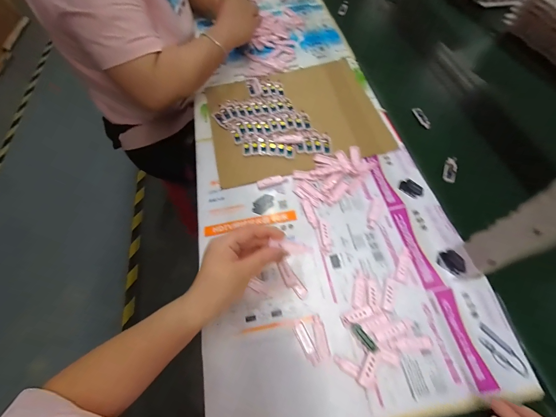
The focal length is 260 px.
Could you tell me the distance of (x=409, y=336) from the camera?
1.124 ft

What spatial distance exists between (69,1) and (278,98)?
1.278ft

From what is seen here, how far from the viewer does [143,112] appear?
0.665 metres

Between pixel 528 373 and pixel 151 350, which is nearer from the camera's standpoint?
pixel 151 350

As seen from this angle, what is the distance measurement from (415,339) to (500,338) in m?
0.104

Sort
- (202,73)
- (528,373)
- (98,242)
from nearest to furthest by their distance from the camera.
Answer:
(528,373)
(202,73)
(98,242)

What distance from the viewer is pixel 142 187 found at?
4.653 ft

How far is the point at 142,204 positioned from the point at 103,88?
2.761 feet

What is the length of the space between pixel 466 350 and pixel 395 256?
0.457 ft

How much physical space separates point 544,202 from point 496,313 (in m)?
0.176

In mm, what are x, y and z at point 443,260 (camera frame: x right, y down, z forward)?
(242, 76, 381)

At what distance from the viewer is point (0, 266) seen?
1171mm

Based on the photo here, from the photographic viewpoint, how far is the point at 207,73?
0.547m

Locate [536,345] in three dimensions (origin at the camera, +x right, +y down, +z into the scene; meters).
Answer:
(0.560, 0.295, 0.564)

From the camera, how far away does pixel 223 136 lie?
533mm

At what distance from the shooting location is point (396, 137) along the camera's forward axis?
0.509 m

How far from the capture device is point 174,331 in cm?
29.0

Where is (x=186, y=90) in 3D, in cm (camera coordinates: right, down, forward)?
(-18.7, -24.3, 53.6)

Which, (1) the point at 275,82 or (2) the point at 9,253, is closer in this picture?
(1) the point at 275,82

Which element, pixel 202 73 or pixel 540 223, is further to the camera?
pixel 202 73

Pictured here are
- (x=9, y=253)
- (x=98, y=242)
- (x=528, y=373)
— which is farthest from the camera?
(x=98, y=242)

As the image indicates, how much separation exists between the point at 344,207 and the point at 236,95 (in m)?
0.367

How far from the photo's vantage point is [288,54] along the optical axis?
2.189 ft
